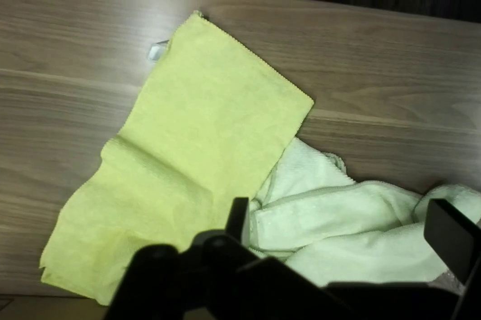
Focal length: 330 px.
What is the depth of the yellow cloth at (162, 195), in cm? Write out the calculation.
Physical size ≈ 33.0 cm
Endpoints: (96, 299), (253, 54)
Size in pixels = √((253 - 96)² + (299 - 54)²) = 291 px
Distance from the camera = focal length × physical size / size in pixels = 330 × 33.0 / 291 = 37.4 cm
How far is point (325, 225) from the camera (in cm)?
36.6
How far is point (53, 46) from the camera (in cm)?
34.4
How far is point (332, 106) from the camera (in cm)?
35.4
